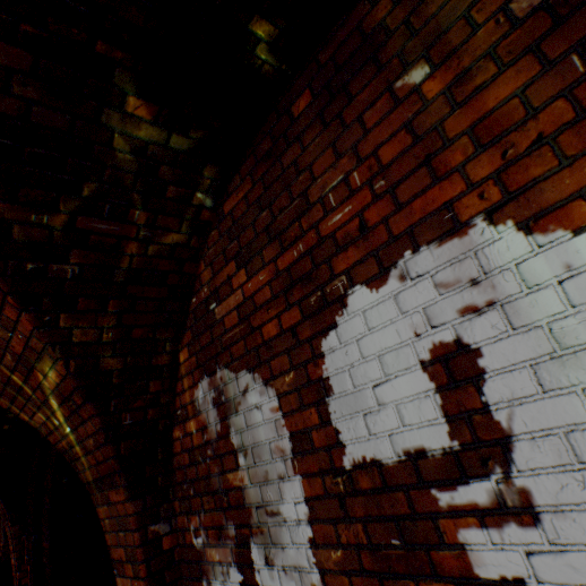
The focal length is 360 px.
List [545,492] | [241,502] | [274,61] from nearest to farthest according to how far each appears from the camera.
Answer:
1. [545,492]
2. [274,61]
3. [241,502]

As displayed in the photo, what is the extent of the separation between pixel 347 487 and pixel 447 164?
127cm

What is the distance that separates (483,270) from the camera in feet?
3.61

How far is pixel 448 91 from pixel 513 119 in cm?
26

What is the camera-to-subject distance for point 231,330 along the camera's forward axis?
210 centimetres

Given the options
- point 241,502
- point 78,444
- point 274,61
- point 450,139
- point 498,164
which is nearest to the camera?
point 498,164

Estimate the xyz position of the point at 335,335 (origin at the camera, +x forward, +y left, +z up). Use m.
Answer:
(1.53, -0.18, -0.18)

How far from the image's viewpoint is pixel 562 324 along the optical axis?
3.11 ft

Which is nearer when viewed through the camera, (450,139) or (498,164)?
(498,164)

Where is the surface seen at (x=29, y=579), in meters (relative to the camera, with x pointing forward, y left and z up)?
(5.45, 3.85, -4.21)

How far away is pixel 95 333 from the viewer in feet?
7.10

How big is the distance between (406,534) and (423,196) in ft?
3.88

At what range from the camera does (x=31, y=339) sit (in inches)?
81.8

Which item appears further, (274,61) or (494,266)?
(274,61)

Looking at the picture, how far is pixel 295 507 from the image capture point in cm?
165

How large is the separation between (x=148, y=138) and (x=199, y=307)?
1035mm

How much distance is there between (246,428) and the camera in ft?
6.40

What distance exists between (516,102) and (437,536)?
1.38m

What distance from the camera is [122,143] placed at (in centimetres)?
175

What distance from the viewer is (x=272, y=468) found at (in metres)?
1.78

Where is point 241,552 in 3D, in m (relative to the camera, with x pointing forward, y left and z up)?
(1.93, 0.27, -1.38)

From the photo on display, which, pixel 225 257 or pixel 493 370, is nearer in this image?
pixel 493 370

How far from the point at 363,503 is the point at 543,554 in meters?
0.60
